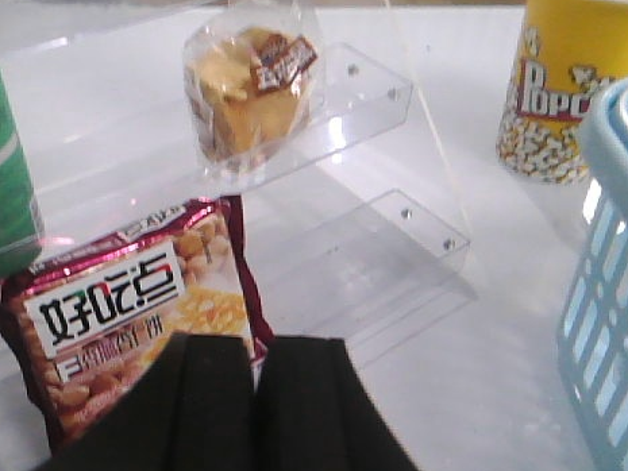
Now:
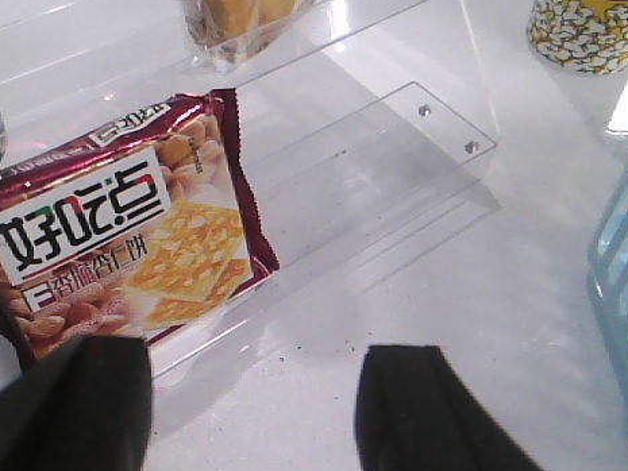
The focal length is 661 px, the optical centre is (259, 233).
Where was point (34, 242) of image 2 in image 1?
[68, 320]
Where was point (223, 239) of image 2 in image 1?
[229, 321]
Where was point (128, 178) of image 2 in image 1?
[150, 267]
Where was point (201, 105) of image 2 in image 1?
[212, 208]
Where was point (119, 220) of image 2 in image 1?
[140, 302]
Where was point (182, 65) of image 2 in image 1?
[195, 176]
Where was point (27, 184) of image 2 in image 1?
[66, 271]
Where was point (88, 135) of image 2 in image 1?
[116, 232]
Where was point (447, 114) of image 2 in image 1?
[426, 216]
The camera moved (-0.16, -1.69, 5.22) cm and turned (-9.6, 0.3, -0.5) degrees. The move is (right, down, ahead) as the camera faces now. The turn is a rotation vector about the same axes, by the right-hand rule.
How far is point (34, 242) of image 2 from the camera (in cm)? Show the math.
Match in image 1: (68, 320)
Lens distortion: small
Without the rotation = (68, 320) rotated by (9.6, -0.3, 0.5) degrees = (65, 207)
Parallax in y = 207 - 242 = -35 px
Pixels from centre = 207 - 233 = -26 px
Depth = (focal length * move down - pixels from centre * move ahead) / parallax = (661 * (-1.69) - (-26) * 5.22) / (-35) = (-1117.09 - (-135.72)) / (-35) = -981.37 / (-35) = 28.0 cm
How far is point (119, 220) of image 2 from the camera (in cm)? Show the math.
Match in image 1: (140, 302)
Lens distortion: small
Without the rotation = (140, 302) rotated by (9.6, -0.3, 0.5) degrees = (137, 190)
Parallax in y = 190 - 220 = -30 px
Pixels from centre = 190 - 233 = -43 px
Depth = (focal length * move down - pixels from centre * move ahead) / parallax = (661 * (-1.69) - (-43) * 5.22) / (-30) = (-1117.09 - (-224.46)) / (-30) = -892.63 / (-30) = 29.8 cm
